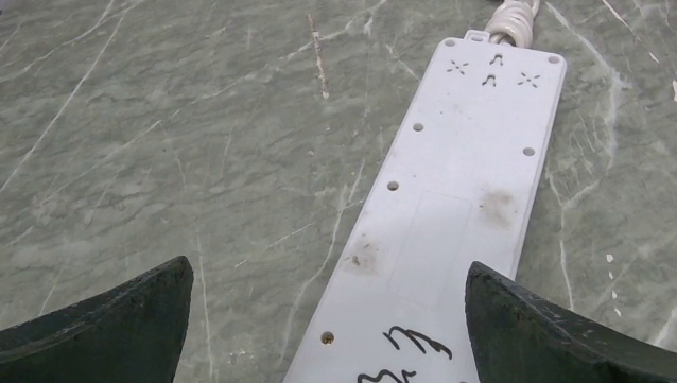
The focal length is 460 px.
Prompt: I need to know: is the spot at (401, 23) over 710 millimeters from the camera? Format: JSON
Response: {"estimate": false}

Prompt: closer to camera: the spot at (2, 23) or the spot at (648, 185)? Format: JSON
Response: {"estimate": "spot at (648, 185)"}

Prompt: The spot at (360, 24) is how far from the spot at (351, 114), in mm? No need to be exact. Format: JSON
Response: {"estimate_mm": 97}

